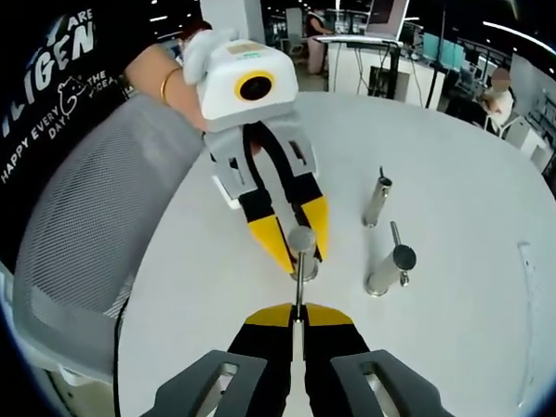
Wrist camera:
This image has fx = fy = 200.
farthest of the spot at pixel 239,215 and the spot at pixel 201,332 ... the spot at pixel 239,215
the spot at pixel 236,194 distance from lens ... 0.143 m
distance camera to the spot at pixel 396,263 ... 0.108 m
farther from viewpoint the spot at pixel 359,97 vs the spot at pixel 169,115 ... the spot at pixel 359,97
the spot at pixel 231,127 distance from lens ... 0.153 m
